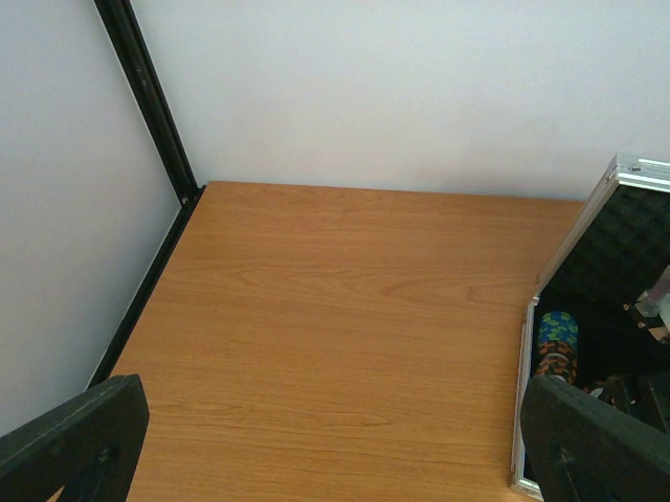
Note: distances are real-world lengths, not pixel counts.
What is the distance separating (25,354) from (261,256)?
29.1cm

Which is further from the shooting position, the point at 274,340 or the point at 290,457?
the point at 274,340

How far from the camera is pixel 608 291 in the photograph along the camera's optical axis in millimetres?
432

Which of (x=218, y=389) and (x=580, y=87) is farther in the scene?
(x=580, y=87)

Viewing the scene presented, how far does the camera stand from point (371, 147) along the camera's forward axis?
62.2 centimetres

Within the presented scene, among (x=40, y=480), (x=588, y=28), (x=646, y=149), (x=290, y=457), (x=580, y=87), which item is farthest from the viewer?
(x=646, y=149)

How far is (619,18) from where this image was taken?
0.452m

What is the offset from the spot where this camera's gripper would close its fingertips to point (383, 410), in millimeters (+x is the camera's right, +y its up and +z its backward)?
(55, -132, -337)

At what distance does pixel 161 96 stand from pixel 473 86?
43.7cm

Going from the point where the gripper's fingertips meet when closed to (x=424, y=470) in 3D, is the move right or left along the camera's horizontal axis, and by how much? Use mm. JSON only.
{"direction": "right", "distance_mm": 90}

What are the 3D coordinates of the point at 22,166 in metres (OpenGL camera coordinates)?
(-0.308, 0.086, -0.405)

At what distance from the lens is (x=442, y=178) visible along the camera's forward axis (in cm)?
64.8

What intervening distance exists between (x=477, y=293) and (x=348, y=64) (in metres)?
0.342

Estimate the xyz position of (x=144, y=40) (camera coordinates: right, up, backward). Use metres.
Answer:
(-0.247, 0.283, -0.538)

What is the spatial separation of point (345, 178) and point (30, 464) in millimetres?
634

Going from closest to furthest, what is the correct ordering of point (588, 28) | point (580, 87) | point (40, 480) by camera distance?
point (40, 480)
point (588, 28)
point (580, 87)

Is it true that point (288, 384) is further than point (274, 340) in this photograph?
No

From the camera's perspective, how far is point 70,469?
0.070 meters

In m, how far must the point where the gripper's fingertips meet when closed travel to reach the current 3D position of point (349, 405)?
0.367

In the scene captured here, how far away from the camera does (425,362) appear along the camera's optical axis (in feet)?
1.536

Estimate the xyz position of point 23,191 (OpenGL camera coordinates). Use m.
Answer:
(-0.310, 0.062, -0.408)

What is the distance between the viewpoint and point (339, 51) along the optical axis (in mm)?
519

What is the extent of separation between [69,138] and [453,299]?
49.8 cm

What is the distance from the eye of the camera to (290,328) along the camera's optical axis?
1.654 feet

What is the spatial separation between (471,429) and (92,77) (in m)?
0.589

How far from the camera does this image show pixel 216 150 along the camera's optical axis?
66.1 centimetres

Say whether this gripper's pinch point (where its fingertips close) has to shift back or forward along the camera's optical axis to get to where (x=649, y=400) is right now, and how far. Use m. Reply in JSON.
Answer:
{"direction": "forward", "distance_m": 0.207}
